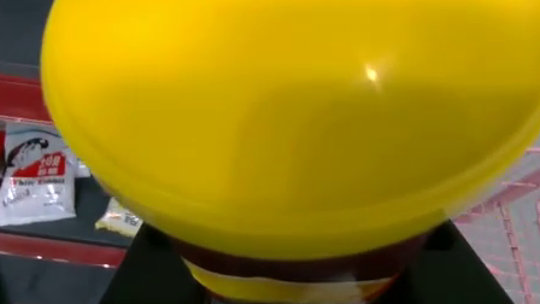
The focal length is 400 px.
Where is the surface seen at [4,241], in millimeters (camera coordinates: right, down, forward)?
(-451, 152, 651)

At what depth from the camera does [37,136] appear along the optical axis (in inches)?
26.90

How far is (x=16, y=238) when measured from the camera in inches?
25.44

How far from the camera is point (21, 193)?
0.649 m

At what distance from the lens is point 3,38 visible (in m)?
0.311

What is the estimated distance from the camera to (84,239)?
650mm

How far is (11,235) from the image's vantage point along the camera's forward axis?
645 millimetres

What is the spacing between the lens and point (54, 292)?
973 mm

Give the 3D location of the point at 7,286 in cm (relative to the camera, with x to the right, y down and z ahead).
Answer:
(-66.0, 33.8, 97.0)

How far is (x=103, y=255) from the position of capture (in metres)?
0.659

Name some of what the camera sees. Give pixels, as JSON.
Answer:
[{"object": "yellow lid", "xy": [304, 83]}]
